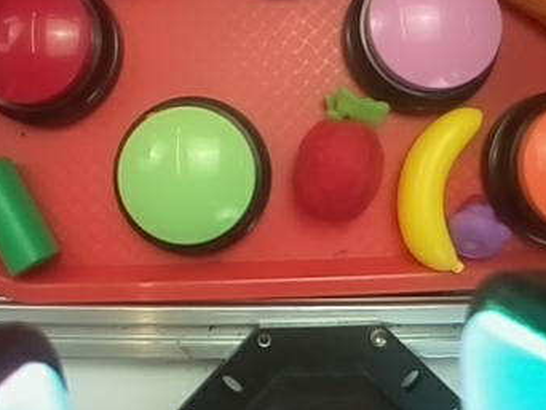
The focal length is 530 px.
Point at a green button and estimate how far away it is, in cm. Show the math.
Position in the image: (189, 174)
Edges: (115, 175), (270, 175)
Size in pixels = 270 - 115 = 155 px
Real size: about 8.2 cm
Depth = focal length * real size / size in pixels = 530 * 8.2 / 155 = 28.0 cm
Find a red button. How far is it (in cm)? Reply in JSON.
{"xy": [40, 47], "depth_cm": 27.6}
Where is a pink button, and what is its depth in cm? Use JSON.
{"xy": [431, 24], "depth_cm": 28.1}
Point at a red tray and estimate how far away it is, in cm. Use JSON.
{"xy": [265, 275], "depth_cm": 29.2}
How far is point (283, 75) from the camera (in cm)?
30.4
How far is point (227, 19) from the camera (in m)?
0.306
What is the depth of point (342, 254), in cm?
29.9
